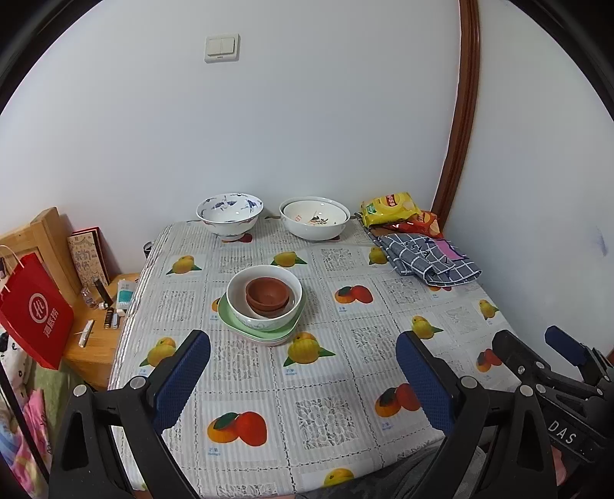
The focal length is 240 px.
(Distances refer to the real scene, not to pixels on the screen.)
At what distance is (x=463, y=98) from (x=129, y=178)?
1142 mm

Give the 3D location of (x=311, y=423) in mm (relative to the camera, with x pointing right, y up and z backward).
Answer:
(11, -219, -279)

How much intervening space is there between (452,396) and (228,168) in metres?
0.694

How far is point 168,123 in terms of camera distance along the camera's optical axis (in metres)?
0.482

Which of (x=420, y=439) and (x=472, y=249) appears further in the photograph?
(x=472, y=249)

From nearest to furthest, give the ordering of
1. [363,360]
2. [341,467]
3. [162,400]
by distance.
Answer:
[162,400]
[341,467]
[363,360]

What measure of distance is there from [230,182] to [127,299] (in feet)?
1.550

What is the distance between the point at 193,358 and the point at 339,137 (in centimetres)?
69.5

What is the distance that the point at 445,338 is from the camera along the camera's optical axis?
16.02 inches

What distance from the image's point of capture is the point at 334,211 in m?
0.694

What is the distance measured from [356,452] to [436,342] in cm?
26.8

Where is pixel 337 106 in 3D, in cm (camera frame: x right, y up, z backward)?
(9.7, 45.8, -55.6)

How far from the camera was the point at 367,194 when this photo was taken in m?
0.756

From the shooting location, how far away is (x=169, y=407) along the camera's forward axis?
67 millimetres

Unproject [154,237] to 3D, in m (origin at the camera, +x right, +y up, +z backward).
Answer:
(-0.496, 0.099, -0.677)

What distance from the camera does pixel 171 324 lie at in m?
0.381

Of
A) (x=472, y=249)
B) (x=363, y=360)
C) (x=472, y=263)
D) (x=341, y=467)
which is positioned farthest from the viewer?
(x=472, y=249)

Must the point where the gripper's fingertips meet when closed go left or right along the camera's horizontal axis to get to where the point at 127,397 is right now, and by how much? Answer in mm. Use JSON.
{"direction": "left", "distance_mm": 62}

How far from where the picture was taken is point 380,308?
0.467 metres

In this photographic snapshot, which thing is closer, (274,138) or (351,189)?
(274,138)

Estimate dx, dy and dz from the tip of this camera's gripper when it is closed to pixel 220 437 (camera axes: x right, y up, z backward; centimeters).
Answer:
(-11.1, -19.6, -11.5)

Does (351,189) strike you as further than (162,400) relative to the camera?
Yes

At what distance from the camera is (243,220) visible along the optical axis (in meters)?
0.539

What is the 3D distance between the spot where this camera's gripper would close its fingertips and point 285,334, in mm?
241

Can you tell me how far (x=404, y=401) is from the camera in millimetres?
306

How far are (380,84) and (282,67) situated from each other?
0.966 feet

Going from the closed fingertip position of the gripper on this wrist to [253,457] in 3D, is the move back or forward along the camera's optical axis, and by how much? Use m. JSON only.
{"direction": "forward", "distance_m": 0.100}
